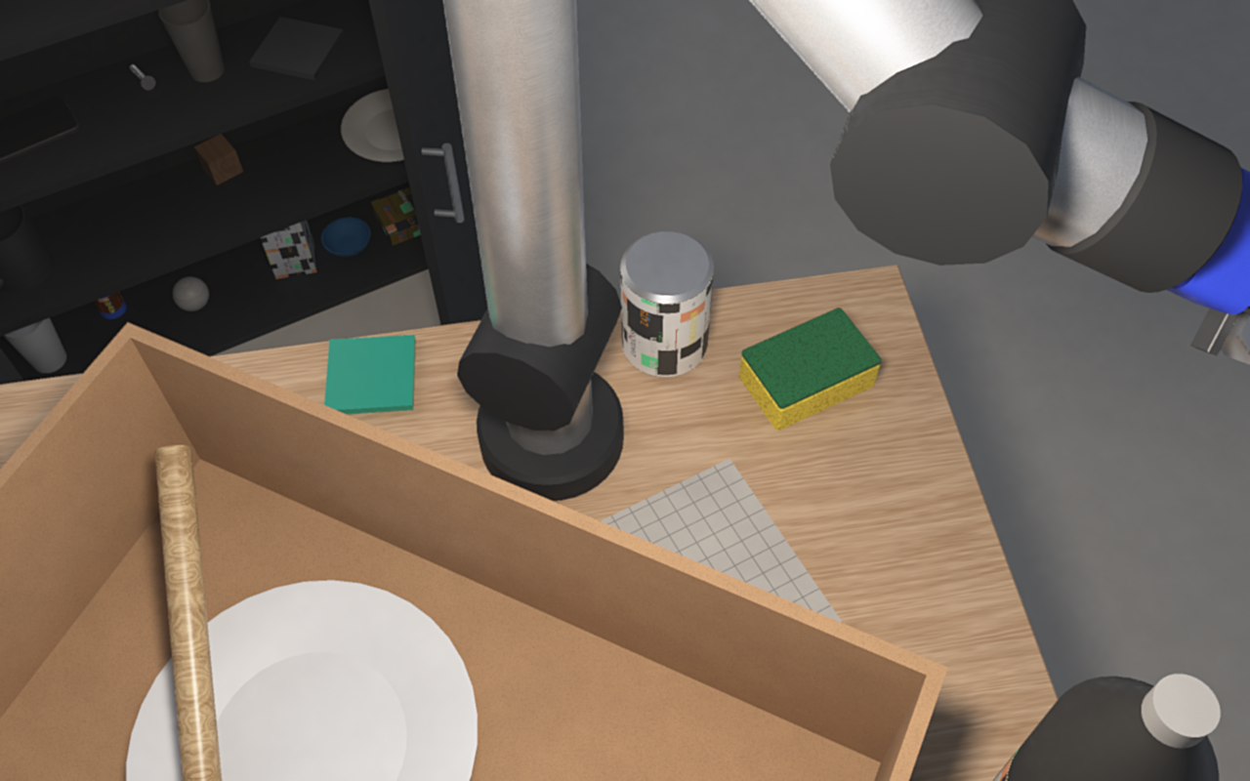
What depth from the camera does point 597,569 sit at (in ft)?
2.70

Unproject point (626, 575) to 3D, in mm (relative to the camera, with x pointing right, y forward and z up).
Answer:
(1, 808, -121)

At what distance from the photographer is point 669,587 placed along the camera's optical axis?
79.2cm

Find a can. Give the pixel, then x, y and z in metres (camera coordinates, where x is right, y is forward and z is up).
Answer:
(666, 303), at (0.032, 0.963, 0.068)

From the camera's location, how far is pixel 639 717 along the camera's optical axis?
88.5 cm

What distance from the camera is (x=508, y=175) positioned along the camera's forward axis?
2.330 feet

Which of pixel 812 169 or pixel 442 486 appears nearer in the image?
pixel 442 486

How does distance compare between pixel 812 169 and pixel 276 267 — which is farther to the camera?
pixel 812 169

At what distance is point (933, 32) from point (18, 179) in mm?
1484

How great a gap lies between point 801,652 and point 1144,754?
9.25 inches

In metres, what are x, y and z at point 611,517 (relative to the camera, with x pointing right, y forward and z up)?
(-0.010, 0.978, -0.101)

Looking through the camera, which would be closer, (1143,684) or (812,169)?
(1143,684)

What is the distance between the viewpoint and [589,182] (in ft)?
7.36

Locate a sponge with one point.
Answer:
(809,368)

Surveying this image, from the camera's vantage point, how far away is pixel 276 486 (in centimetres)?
97.7

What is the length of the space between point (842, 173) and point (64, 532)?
636 millimetres

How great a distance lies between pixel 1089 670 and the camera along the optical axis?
172.1 cm

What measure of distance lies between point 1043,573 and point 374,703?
1.21 metres

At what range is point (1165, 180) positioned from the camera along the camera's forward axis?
523 mm
